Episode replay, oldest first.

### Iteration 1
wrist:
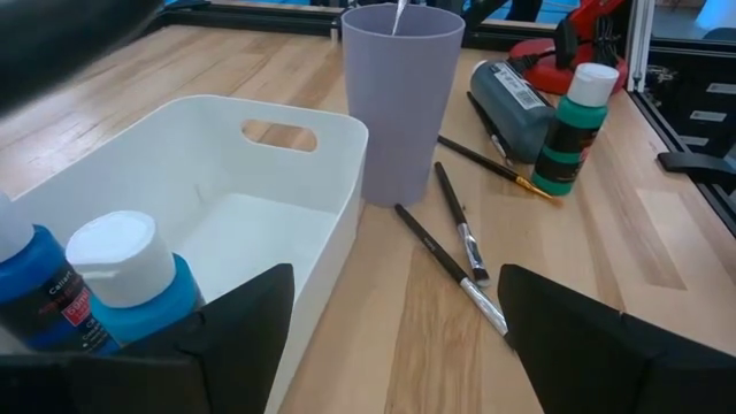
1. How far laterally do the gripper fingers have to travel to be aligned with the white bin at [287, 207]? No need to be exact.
0.07 metres left.

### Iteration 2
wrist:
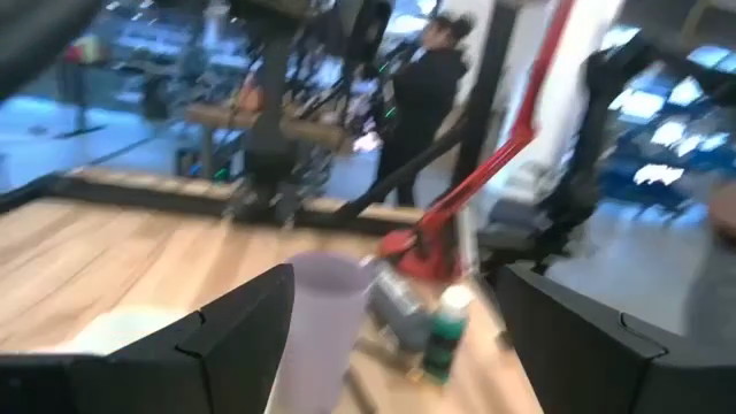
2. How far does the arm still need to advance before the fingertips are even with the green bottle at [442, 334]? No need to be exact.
0.21 metres.

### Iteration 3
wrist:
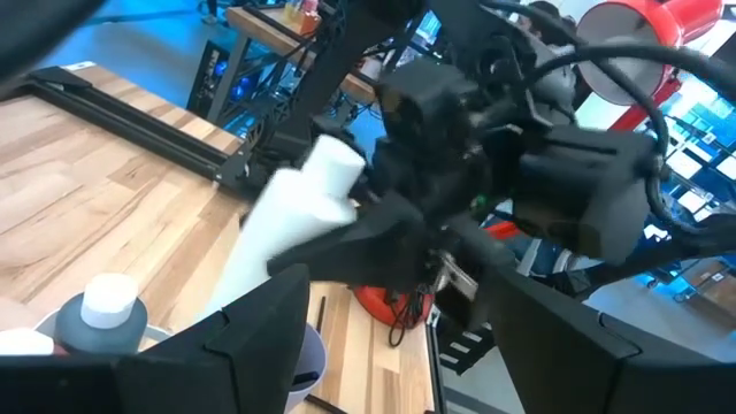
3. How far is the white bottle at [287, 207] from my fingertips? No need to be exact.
0.09 metres.
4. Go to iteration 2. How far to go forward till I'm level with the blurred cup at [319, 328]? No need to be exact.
0.14 metres.
